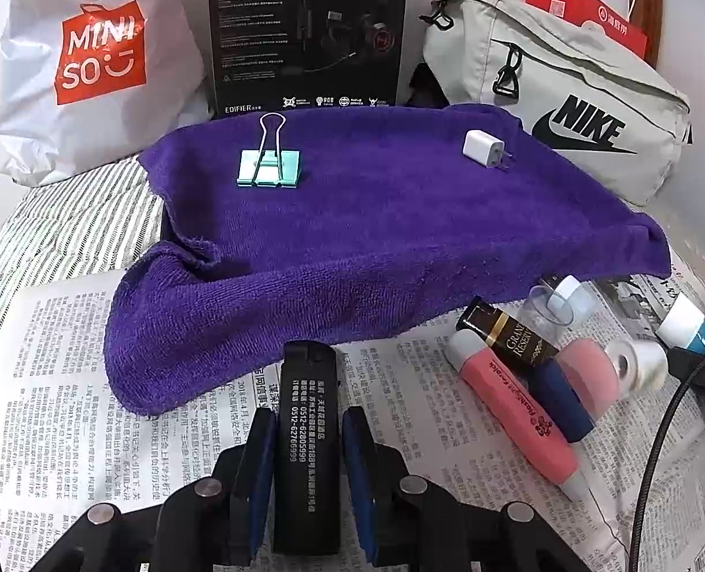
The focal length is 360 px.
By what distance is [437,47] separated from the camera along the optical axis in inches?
14.57

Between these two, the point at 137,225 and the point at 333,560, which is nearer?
the point at 333,560

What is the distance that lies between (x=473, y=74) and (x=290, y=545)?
433 millimetres

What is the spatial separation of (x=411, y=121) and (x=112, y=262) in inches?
10.86

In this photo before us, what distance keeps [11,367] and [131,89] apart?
24.9 cm

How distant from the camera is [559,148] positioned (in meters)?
0.34

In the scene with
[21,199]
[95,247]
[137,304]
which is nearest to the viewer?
[137,304]

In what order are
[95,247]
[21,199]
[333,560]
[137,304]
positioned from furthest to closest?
[21,199], [95,247], [137,304], [333,560]

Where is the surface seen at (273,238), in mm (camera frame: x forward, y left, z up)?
(192, 43, 27)

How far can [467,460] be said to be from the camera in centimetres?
11.5

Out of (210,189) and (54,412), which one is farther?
(210,189)

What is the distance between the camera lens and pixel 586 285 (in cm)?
20.1

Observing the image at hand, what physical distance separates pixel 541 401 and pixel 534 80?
0.35m

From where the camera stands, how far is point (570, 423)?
109 millimetres

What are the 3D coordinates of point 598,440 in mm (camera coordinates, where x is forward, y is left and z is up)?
(121, -114, -64)

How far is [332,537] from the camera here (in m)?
0.09

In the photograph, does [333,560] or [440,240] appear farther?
[440,240]

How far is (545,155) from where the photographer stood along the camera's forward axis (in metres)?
0.29

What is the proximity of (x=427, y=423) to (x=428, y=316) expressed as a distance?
49mm

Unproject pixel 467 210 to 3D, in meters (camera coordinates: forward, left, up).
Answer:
(0.234, -0.080, 0.053)

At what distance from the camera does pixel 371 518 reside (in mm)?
66

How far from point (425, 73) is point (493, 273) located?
0.41 m

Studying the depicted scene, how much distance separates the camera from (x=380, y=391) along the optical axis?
13.5 cm
